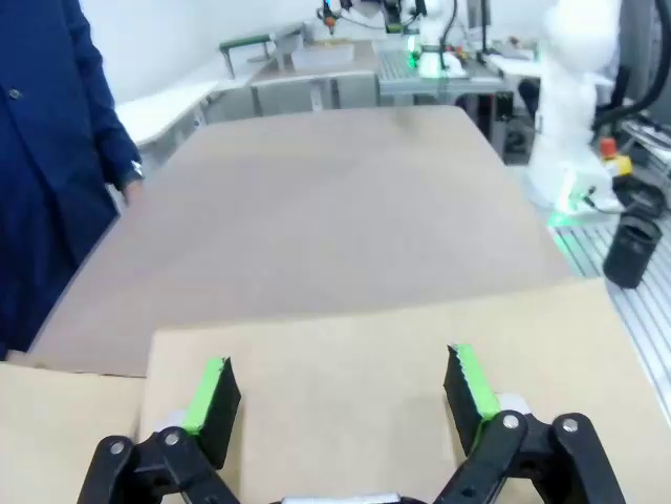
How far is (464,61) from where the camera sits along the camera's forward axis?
1.680 m

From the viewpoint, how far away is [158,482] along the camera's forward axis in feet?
0.273

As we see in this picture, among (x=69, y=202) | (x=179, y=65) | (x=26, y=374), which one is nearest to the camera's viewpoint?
(x=26, y=374)

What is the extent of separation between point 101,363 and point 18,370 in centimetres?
11.2

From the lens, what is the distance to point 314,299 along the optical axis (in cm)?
35.0

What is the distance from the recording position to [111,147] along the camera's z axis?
0.575m

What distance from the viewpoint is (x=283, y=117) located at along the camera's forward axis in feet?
2.517

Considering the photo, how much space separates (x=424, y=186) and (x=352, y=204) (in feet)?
0.337

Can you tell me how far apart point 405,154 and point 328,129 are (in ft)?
0.606

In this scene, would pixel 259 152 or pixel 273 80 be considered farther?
pixel 273 80

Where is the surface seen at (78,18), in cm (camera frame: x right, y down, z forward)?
(-42.7, -39.6, 43.3)

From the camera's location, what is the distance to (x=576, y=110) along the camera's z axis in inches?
21.17

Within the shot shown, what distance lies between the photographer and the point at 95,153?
526 millimetres

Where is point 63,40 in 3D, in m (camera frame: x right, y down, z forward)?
(-0.408, -0.325, 0.395)

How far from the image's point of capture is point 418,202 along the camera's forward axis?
0.464 metres

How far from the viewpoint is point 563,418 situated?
0.085m

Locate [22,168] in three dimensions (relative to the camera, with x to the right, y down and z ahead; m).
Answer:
(-0.400, -0.114, 0.358)

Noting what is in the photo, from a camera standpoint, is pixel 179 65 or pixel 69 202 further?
pixel 179 65

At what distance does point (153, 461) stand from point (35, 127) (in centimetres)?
50.1

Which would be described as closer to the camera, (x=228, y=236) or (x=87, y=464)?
(x=87, y=464)

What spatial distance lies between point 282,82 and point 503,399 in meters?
1.577

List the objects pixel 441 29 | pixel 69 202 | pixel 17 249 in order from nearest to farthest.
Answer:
pixel 17 249
pixel 69 202
pixel 441 29

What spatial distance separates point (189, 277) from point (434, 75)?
1.490 metres
